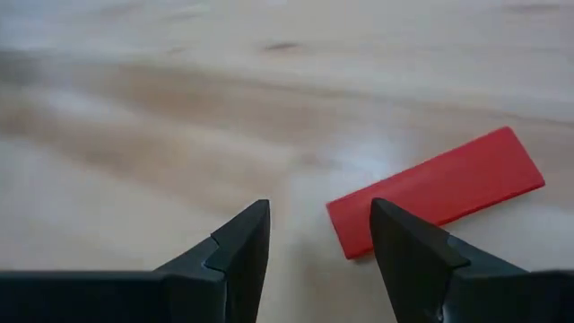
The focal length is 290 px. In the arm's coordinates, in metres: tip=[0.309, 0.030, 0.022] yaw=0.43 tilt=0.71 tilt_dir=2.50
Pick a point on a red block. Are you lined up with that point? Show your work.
Red block: at (438, 190)
Spot straight below the gripper: (336, 217)
Gap right in the picture ≈ 0.042 m
Gap up in the picture ≈ 0.009 m
Picture right, in the arm's axes = (cos(yaw), sin(yaw)) = (cos(0.43), sin(0.43)) = (0.909, 0.417)
Picture up, in the arm's axes = (-sin(yaw), cos(yaw)) = (-0.417, 0.909)
Move = gap right × picture right + gap up × picture up = 0.042 × (0.909, 0.417) + 0.009 × (-0.417, 0.909) = (0.034, 0.026) m
Target = tip + move = (0.309, 0.030) + (0.034, 0.026) = (0.343, 0.056) m
Distance to move = √(0.034² + 0.026²) = 0.043 m
Lined up (within 0.02 m)? 0.043 ≥ 0.02, so no
